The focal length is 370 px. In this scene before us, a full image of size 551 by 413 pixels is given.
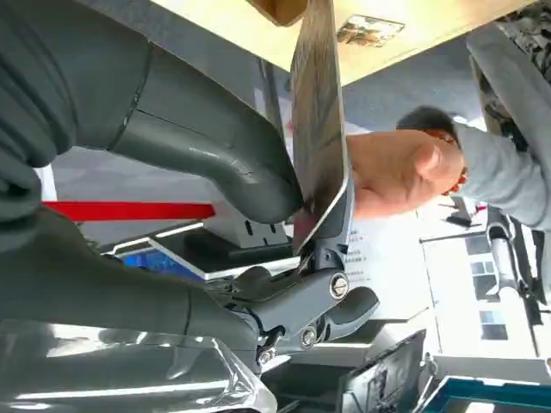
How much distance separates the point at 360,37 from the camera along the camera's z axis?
19.61 inches

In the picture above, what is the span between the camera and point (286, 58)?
0.529 metres

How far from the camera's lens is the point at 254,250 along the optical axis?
116.8 centimetres

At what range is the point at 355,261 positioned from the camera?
586.6 cm

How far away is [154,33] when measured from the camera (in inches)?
67.58

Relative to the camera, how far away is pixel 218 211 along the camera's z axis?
123.0cm
